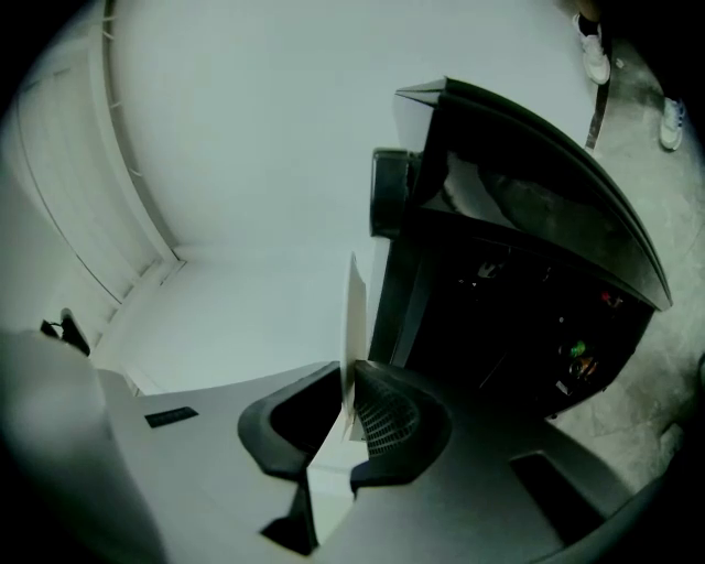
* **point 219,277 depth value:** 1042 mm
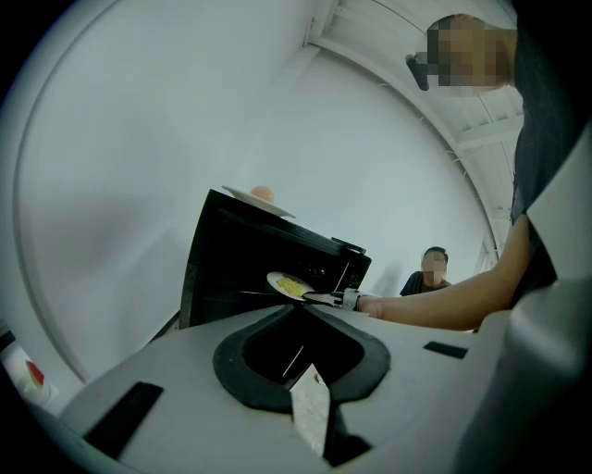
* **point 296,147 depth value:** 864 mm
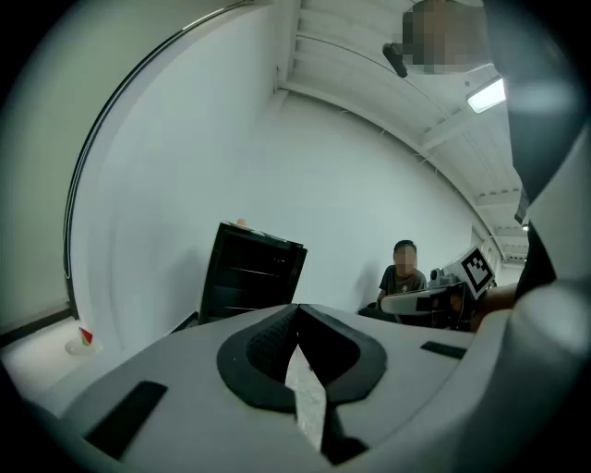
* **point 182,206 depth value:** 693 mm
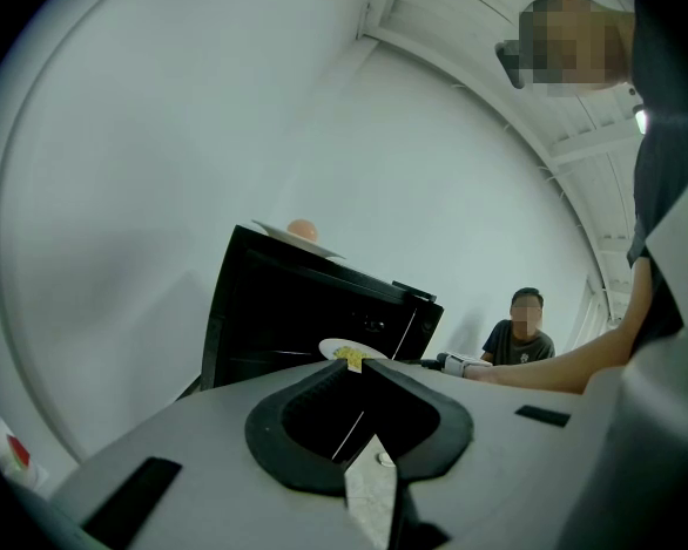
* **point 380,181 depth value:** 907 mm
